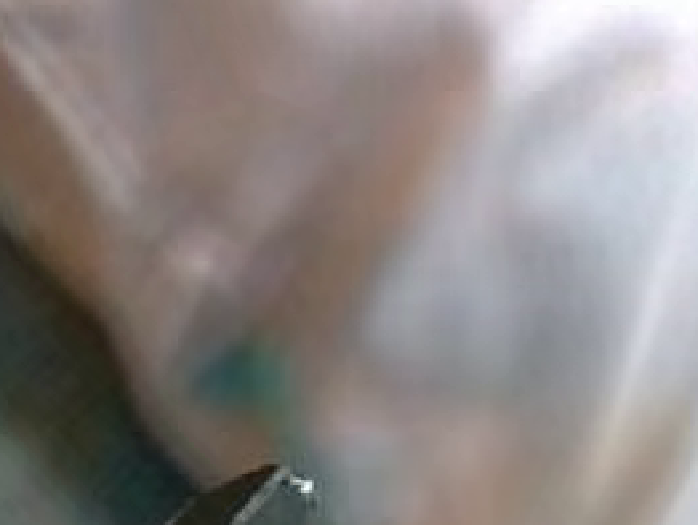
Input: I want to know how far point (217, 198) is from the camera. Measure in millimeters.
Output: It's about 131mm away.
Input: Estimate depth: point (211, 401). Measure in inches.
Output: Its depth is about 6.2in.
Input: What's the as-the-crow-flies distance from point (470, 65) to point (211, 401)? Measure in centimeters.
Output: They're about 6.7cm apart.
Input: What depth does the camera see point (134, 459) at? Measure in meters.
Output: 0.179m.
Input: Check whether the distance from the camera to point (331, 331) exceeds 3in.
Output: Yes
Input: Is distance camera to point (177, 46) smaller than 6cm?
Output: No
